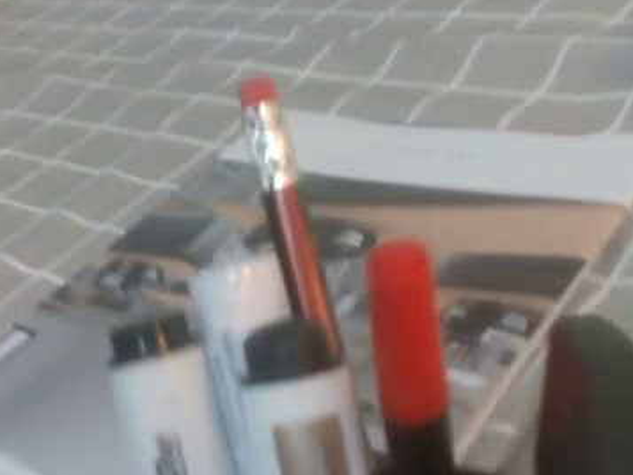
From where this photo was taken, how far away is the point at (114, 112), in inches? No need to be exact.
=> 25 inches
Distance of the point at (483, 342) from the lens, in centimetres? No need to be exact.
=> 36 centimetres
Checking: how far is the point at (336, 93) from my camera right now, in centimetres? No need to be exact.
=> 56 centimetres
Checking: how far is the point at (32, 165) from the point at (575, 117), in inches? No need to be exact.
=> 12 inches
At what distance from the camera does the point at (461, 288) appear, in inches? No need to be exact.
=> 15 inches
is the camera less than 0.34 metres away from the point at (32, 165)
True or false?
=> False
